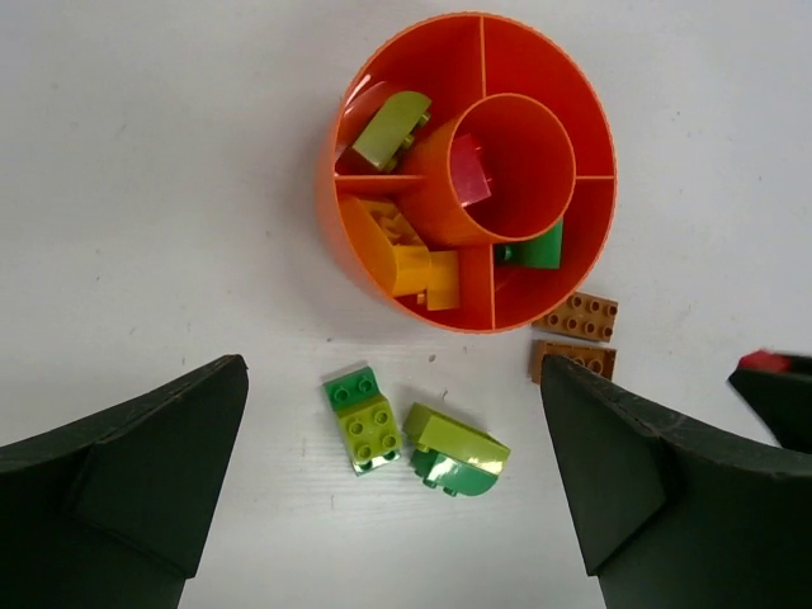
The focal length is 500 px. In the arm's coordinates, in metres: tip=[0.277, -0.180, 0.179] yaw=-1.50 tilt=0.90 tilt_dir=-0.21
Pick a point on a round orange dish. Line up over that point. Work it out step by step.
Round orange dish: at (449, 64)
Spot straight below the gripper: (314, 328)
Error right in the picture ≈ 0.061 m
Error up in the picture ≈ 0.138 m
Picture right, in the arm's axes = (cos(yaw), sin(yaw)) = (cos(-1.50), sin(-1.50)) = (0.071, -0.997)
Picture up, in the arm's axes = (-sin(yaw), cos(yaw)) = (0.997, 0.071)
Move = error right × picture right + error up × picture up = 0.061 × (0.071, -0.997) + 0.138 × (0.997, 0.071) = (0.142, -0.051) m
Target = tip + move = (0.277, -0.180) + (0.142, -0.051) = (0.419, -0.231) m
Length of the move = √(0.142² + (-0.051)²) = 0.151 m
Lined up already (within 0.02 m)? 0.151 ≥ 0.02, so no
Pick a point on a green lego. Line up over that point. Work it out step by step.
Green lego: at (444, 472)
Spot straight below the gripper: (314, 328)
Error right in the picture ≈ 0.075 m
Error up in the picture ≈ -0.092 m
Picture right, in the arm's axes = (cos(yaw), sin(yaw)) = (cos(-1.50), sin(-1.50)) = (0.071, -0.997)
Picture up, in the arm's axes = (-sin(yaw), cos(yaw)) = (0.997, 0.071)
Move = error right × picture right + error up × picture up = 0.075 × (0.071, -0.997) + (-0.092) × (0.997, 0.071) = (-0.086, -0.081) m
Target = tip + move = (0.277, -0.180) + (-0.086, -0.081) = (0.191, -0.261) m
Length of the move = √((-0.086)² + (-0.081)²) = 0.118 m
Lined up already (within 0.02 m)? 0.118 ≥ 0.02, so no
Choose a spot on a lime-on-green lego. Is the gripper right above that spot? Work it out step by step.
Lime-on-green lego: at (433, 430)
Spot straight below the gripper: (314, 328)
Error right in the picture ≈ 0.068 m
Error up in the picture ≈ -0.064 m
Picture right, in the arm's axes = (cos(yaw), sin(yaw)) = (cos(-1.50), sin(-1.50)) = (0.071, -0.997)
Picture up, in the arm's axes = (-sin(yaw), cos(yaw)) = (0.997, 0.071)
Move = error right × picture right + error up × picture up = 0.068 × (0.071, -0.997) + (-0.064) × (0.997, 0.071) = (-0.059, -0.072) m
Target = tip + move = (0.277, -0.180) + (-0.059, -0.072) = (0.218, -0.252) m
Length of the move = √((-0.059)² + (-0.072)²) = 0.093 m
Lined up (within 0.02 m)? 0.093 ≥ 0.02, so no
